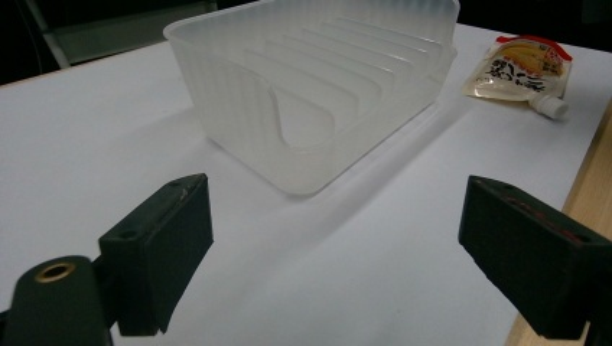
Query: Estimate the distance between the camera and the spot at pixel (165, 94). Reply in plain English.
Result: Roughly 33.8 cm from the viewpoint.
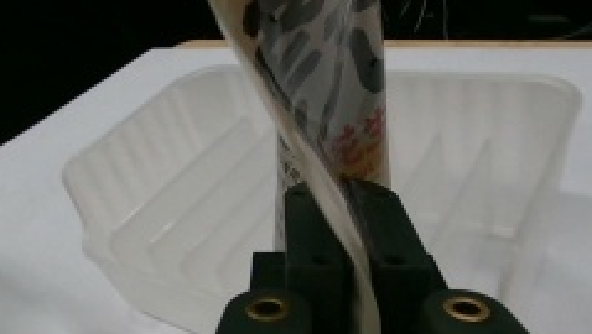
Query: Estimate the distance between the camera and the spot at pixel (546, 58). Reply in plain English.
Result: Roughly 45.3 cm from the viewpoint.
